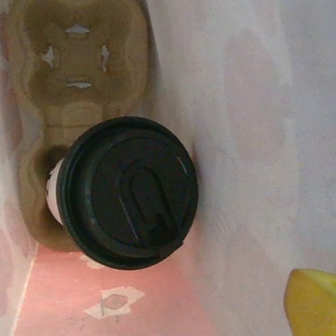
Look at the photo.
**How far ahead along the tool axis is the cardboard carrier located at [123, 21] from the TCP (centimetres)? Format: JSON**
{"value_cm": 22.5}

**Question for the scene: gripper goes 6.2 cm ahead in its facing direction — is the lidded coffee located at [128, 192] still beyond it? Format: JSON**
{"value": true}

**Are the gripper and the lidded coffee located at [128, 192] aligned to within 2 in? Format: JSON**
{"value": true}

